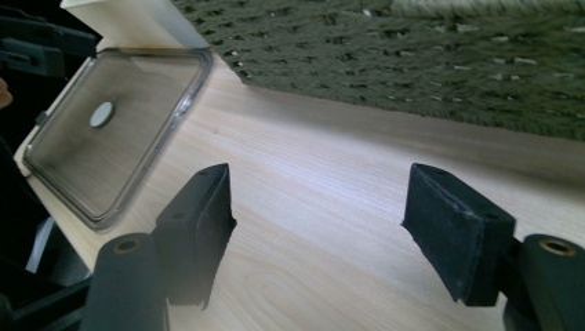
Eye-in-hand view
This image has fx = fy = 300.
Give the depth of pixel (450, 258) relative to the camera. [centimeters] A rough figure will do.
around 8 cm
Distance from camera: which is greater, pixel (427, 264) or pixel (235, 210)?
pixel (235, 210)
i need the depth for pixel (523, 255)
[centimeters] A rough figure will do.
around 6 cm
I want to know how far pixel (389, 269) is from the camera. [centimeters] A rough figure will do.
around 14 cm
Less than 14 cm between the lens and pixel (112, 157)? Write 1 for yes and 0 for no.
0
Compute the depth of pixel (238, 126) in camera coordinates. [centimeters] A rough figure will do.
around 24 cm
